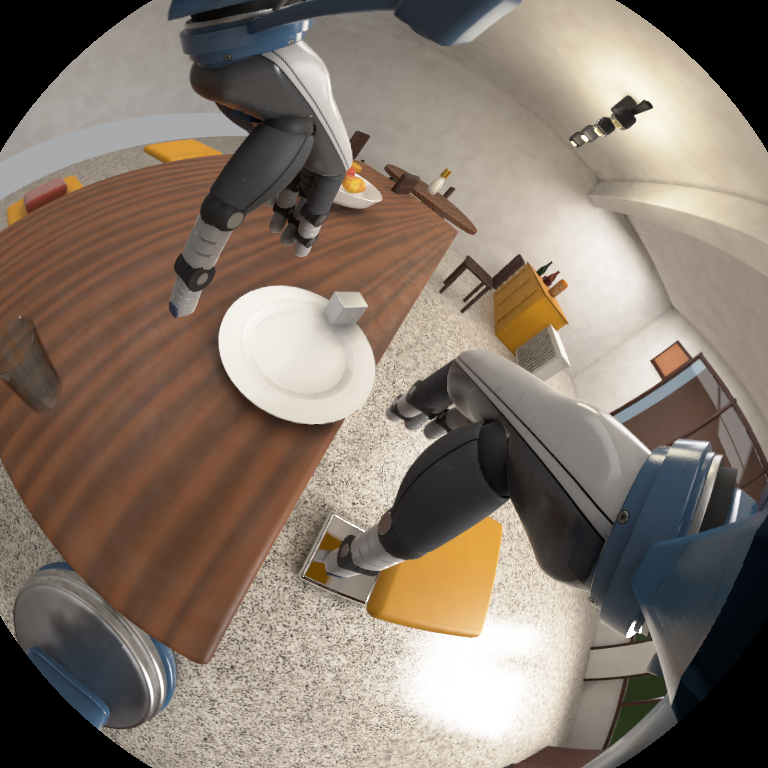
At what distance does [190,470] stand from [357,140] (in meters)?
3.475

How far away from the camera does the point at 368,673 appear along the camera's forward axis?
70.6 cm

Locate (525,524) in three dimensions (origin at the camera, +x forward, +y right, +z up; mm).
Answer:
(75, 48, -48)

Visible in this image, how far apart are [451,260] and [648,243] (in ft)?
12.377

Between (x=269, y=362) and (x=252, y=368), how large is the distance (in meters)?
0.036

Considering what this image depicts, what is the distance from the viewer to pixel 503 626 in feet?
3.812

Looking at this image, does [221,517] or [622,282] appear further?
[622,282]

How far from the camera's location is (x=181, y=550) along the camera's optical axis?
0.201m

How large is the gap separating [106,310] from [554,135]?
548.6 cm

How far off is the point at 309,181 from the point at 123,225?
0.519 meters

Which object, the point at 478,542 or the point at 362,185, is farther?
the point at 362,185

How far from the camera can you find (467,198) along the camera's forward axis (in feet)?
12.286

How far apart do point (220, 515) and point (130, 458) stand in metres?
0.133

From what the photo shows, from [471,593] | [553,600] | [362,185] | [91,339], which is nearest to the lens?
[91,339]

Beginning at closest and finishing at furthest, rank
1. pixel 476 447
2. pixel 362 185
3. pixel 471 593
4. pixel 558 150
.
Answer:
pixel 476 447, pixel 471 593, pixel 362 185, pixel 558 150

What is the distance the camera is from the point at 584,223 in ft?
10.431

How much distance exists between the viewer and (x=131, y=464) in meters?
0.209

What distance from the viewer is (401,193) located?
4.967 feet

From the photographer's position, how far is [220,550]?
0.750ft

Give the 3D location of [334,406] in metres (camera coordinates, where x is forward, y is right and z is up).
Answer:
(0.405, -0.075, -0.034)

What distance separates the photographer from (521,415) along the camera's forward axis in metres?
0.090

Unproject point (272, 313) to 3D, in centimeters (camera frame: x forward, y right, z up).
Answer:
(43.7, -19.6, 12.4)

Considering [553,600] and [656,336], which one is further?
[656,336]
